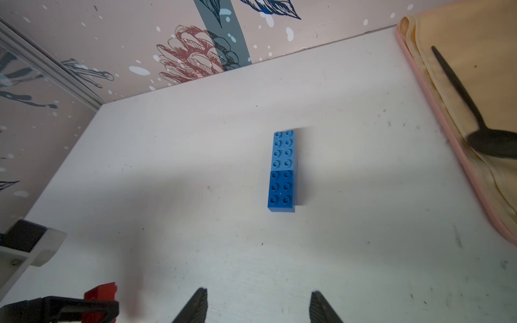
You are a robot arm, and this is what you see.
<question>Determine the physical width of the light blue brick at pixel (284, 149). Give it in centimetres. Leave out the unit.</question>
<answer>2.9</answer>
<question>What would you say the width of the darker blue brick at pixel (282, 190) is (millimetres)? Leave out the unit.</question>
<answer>31</answer>
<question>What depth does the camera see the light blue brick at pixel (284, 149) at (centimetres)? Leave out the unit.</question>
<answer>23.6</answer>
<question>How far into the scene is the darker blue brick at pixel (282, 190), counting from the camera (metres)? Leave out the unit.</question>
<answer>0.219</answer>
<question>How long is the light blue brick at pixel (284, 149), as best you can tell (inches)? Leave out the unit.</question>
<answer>2.0</answer>
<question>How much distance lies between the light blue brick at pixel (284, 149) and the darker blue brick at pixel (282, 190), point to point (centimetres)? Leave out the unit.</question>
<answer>5.0</answer>
